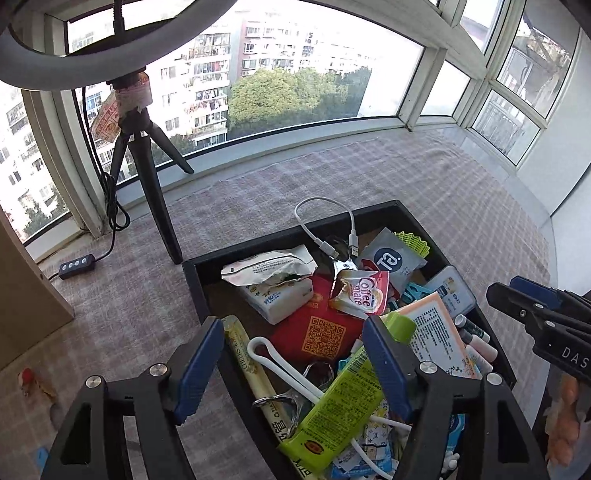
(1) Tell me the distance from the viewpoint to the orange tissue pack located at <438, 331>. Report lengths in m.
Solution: It's about 0.186 meters away.
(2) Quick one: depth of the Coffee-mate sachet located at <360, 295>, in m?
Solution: Approximately 0.234 meters.
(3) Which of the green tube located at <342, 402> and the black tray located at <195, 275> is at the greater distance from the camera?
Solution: The black tray is farther.
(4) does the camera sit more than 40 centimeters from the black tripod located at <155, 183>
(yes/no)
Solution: No.
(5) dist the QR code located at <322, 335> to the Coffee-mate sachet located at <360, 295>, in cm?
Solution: Best guess: 5.6 centimeters.
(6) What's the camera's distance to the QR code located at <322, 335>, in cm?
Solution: 21.2 centimeters.
